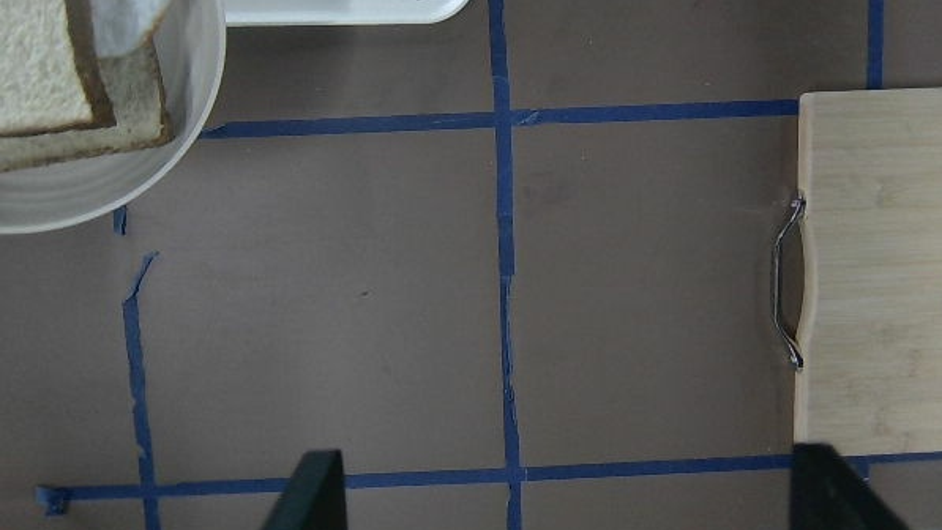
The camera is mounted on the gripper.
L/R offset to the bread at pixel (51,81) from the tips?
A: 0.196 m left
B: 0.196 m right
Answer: A
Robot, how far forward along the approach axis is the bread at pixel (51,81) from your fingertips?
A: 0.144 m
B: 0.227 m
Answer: A
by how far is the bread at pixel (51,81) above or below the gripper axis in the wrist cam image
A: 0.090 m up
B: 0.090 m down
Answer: A
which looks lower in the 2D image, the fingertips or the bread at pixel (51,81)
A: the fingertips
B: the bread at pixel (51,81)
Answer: A
